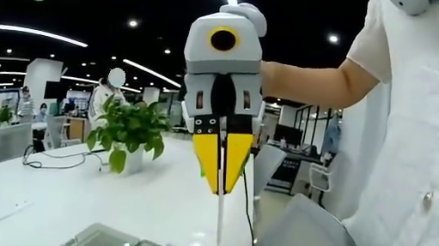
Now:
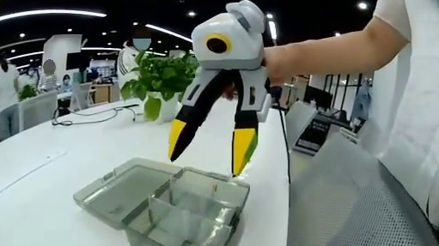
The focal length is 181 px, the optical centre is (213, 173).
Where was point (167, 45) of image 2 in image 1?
[143, 82]
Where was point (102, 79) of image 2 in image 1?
[78, 111]
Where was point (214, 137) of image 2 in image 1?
[178, 193]
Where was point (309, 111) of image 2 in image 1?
[278, 154]
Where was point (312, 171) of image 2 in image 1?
[276, 232]
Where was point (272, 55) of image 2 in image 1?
moved
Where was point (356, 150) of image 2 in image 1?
[323, 217]
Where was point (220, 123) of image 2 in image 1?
[186, 174]
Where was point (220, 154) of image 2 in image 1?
[182, 215]
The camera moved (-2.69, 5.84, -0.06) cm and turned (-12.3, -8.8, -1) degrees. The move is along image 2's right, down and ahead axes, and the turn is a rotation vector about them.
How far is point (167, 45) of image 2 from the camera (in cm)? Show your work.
Same point in image 1: (143, 82)
Lens distortion: too large to triangulate
Depth by eye ≈ 439.6 cm
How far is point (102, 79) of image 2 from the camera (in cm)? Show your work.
Same point in image 1: (78, 111)
Lens distortion: too large to triangulate
Depth by eye ≈ 382.9 cm
